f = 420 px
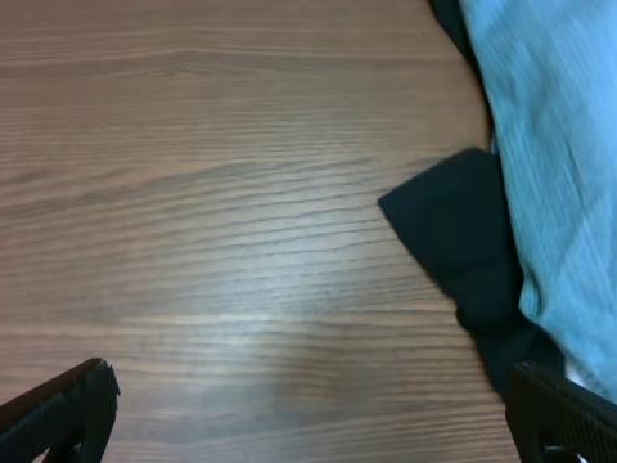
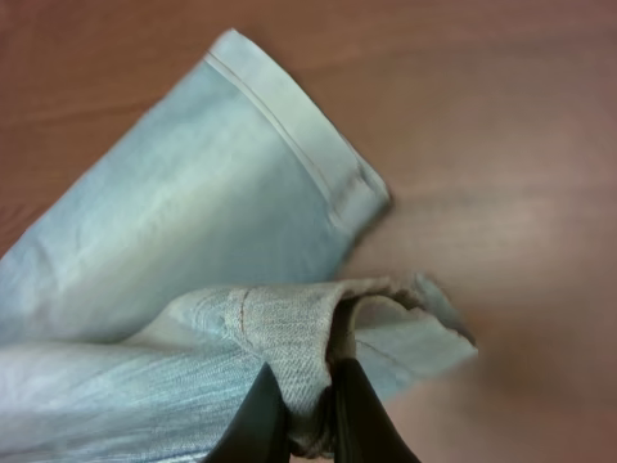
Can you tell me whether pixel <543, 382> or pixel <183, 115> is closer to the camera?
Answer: pixel <543, 382>
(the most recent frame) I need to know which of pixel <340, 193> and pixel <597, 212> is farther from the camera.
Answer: It's pixel <340, 193>.
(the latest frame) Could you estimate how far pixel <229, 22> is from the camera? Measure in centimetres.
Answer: That's 34.7cm.
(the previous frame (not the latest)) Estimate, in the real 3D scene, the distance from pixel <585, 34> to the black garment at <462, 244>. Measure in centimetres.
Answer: Best guess: 16.5cm.
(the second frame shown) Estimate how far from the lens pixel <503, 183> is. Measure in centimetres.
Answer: Roughly 24.8cm from the viewpoint.
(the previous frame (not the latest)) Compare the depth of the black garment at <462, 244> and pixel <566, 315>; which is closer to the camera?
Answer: The nearer one is pixel <566, 315>.
